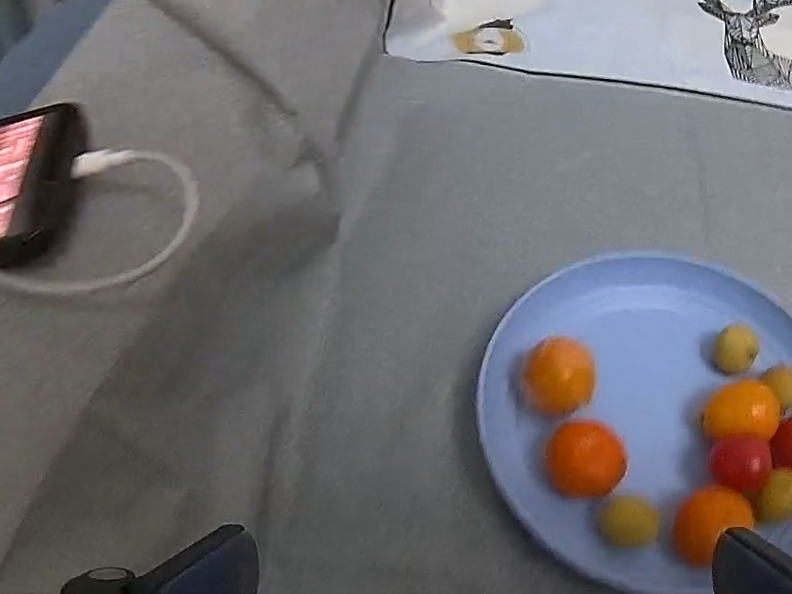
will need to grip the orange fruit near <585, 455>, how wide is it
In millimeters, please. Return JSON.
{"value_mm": 38}
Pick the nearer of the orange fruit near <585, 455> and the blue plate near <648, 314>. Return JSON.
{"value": "orange fruit"}
